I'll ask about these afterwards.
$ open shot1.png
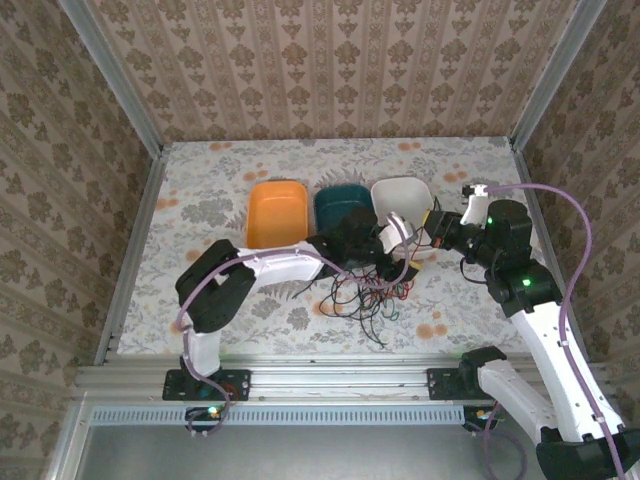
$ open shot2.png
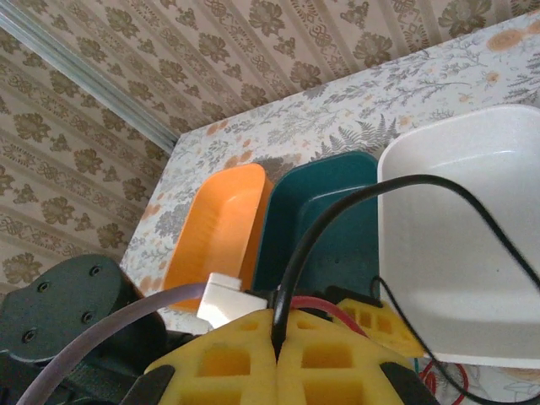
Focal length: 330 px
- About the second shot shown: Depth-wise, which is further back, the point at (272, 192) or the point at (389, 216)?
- The point at (272, 192)
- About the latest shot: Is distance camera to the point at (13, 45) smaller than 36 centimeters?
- No
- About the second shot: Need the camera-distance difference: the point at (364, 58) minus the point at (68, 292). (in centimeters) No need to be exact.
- 43 centimeters
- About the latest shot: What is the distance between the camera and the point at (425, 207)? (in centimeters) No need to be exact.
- 39 centimeters
